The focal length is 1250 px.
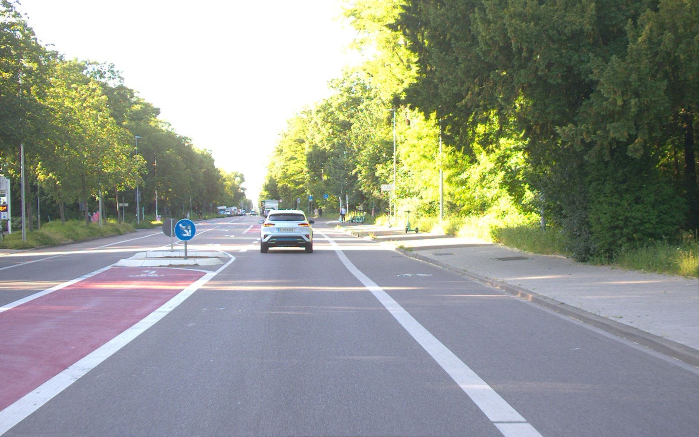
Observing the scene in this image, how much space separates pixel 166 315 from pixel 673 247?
37.9 feet

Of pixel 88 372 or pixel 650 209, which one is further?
pixel 650 209

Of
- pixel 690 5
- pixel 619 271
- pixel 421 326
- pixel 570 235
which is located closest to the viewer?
pixel 421 326

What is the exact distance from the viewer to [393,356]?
497 inches

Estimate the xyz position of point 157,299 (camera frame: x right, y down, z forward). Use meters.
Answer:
(-3.11, 1.39, 20.44)

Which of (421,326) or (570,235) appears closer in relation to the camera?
(421,326)

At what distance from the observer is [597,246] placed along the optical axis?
28137mm

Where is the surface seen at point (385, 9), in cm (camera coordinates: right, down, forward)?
(239, -1268, 7794)

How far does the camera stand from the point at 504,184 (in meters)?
48.1

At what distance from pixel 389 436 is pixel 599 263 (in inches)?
792

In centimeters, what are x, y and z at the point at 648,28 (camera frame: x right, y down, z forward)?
(603, -369, 2498)

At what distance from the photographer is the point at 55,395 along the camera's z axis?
1000 centimetres

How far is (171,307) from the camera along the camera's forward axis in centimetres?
1889

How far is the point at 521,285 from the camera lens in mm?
22002

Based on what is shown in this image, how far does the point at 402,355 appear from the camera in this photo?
12710 millimetres

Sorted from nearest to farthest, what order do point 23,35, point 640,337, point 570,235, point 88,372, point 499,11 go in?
1. point 88,372
2. point 640,337
3. point 499,11
4. point 570,235
5. point 23,35

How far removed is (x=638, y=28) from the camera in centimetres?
2360

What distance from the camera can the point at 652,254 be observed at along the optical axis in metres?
25.8

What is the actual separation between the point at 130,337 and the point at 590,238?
1601 cm

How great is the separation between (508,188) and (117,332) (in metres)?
34.2

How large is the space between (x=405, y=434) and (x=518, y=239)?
33.4 metres

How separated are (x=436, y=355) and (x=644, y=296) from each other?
23.9 feet

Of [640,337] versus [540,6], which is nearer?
[640,337]
